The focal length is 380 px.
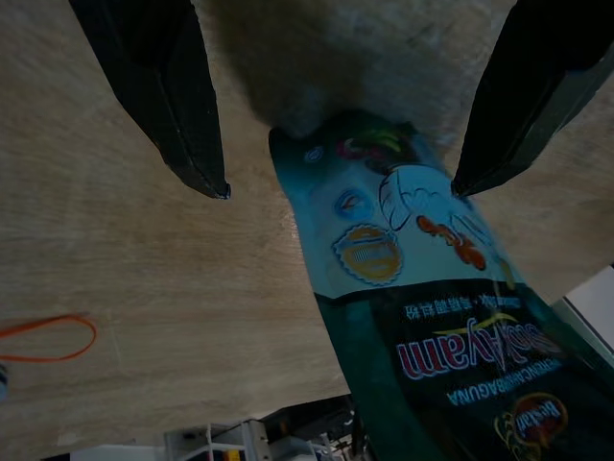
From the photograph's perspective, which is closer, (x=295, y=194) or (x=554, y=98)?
(x=554, y=98)

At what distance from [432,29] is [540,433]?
13.2 centimetres

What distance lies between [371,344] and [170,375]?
0.877ft

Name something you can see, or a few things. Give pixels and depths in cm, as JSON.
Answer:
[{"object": "pouch", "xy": [412, 298], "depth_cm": 11.7}]

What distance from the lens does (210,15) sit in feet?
0.35

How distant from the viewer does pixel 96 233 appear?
16.3cm

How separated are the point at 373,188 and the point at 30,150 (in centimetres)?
11.7

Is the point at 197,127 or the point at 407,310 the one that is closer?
the point at 197,127

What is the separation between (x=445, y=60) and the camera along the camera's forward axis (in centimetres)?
14.6

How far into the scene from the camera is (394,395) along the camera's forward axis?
0.10 meters

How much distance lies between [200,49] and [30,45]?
54mm

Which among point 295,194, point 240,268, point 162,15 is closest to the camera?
point 162,15

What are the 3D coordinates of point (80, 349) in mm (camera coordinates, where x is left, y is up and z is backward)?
(147, -73, -239)

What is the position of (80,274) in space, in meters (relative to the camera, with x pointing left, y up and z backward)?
(0.111, -0.019, -0.180)

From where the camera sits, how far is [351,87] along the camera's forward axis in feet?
0.47

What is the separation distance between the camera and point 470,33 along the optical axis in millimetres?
139

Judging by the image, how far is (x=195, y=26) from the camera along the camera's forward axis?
74mm

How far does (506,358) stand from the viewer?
11.5 centimetres
